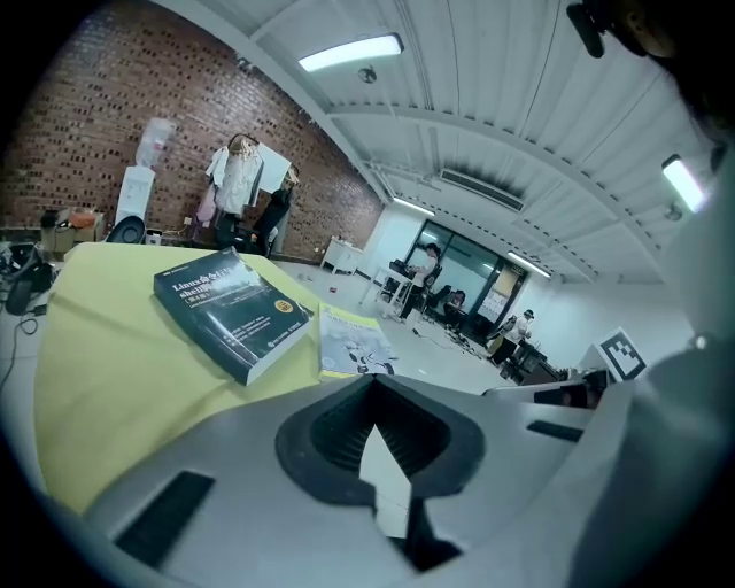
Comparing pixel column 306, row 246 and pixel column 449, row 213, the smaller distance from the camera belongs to pixel column 306, row 246.
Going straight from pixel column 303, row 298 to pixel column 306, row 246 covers 3.34 metres.
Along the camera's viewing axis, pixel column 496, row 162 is 1.82 metres out.
